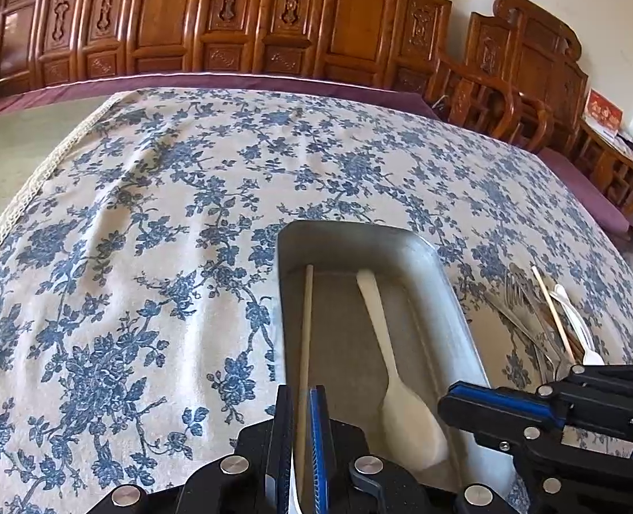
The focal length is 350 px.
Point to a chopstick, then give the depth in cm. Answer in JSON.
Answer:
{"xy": [305, 332], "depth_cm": 24.5}

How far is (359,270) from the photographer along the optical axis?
0.959 ft

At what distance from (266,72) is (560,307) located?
1.204 m

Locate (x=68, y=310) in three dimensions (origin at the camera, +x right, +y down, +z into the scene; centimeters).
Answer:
(-19.1, 3.5, 22.1)

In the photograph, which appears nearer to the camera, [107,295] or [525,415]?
[525,415]

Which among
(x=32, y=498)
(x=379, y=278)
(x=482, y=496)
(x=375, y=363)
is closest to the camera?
(x=482, y=496)

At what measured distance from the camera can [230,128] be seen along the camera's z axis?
0.484 meters

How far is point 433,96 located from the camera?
1202mm

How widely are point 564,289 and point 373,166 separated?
298 millimetres

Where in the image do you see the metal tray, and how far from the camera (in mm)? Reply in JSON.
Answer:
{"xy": [441, 286], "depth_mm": 245}

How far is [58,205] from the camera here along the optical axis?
12.16 inches

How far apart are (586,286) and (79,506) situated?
1.916ft

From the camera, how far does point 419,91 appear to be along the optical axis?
124.6cm

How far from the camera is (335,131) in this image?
52.9 cm

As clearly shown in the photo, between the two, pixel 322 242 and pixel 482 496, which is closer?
pixel 482 496

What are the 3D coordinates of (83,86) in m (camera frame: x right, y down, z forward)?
(-0.812, -0.653, 0.955)

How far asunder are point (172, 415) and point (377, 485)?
162mm

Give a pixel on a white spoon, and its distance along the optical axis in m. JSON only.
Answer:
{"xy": [413, 427], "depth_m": 0.204}

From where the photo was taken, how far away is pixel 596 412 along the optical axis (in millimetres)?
111

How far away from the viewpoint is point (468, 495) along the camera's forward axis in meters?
0.059
